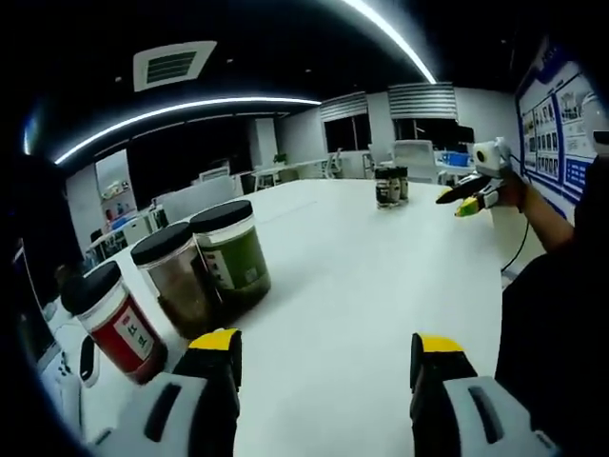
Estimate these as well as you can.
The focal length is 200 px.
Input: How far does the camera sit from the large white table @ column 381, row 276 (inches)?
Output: 10.4
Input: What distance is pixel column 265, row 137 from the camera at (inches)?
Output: 213.9
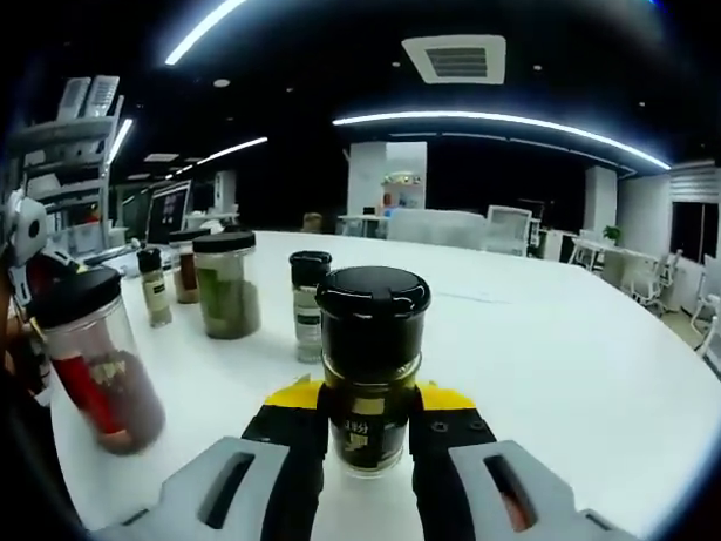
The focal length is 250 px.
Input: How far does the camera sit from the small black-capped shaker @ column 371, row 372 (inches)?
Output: 3.1
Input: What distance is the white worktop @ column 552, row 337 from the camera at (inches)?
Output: 10.4
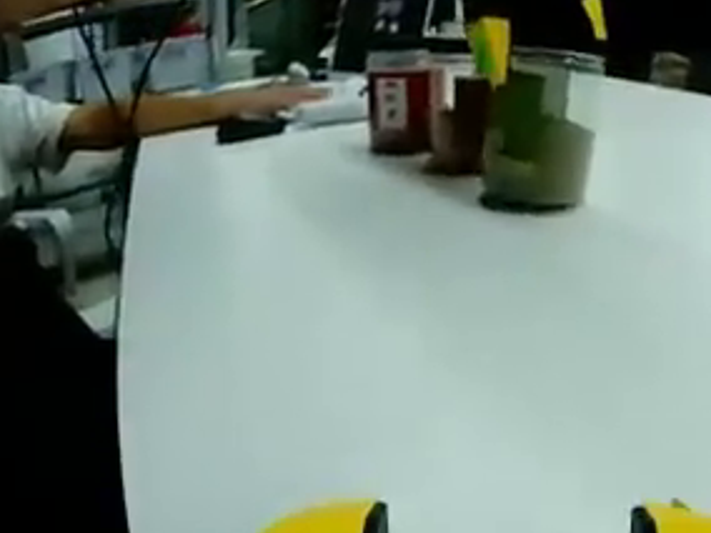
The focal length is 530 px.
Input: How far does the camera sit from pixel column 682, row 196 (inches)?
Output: 14.8
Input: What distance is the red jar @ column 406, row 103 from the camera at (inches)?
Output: 20.1
